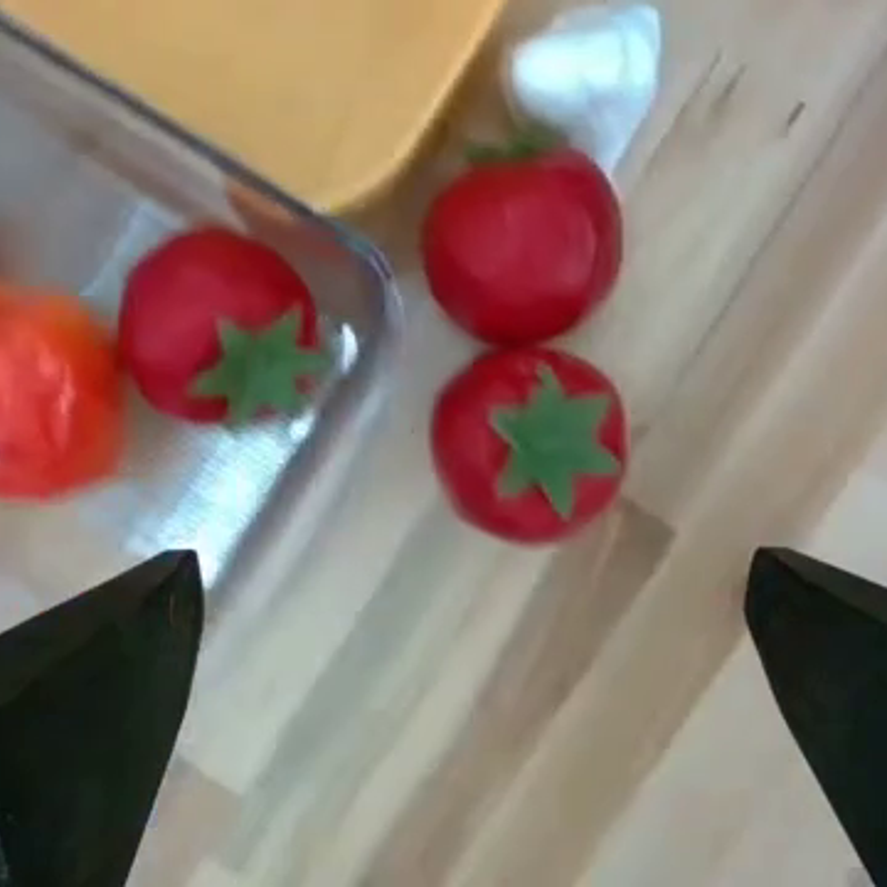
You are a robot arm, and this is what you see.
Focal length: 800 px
**Lateral offset, tool tip to the red tomato @ (x=225, y=326)? Give it in inches. Use a full sentence.**
The off-center distance of the red tomato @ (x=225, y=326) from the gripper centerline is 2.5 in to the left.

**How deep is the red tomato @ (x=225, y=326) relative to the fingertips, in the gripper's pointing direction? Give it in inches. Use a full sentence.**
Depth-wise, along the approach, the red tomato @ (x=225, y=326) lies in front of the fingers by 5.6 in.

